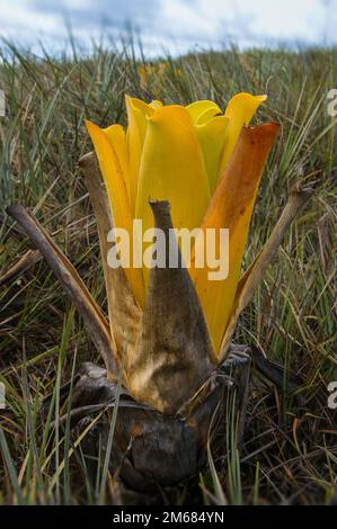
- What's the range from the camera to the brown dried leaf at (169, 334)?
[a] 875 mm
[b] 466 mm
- [a] 875 mm
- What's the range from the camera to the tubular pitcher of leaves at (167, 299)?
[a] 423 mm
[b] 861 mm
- [b] 861 mm
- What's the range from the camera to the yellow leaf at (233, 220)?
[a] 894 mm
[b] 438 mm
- [a] 894 mm
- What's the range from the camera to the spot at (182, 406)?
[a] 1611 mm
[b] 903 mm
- [b] 903 mm
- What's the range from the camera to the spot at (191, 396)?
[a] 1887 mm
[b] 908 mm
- [b] 908 mm
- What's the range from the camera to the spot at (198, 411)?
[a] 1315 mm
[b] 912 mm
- [b] 912 mm
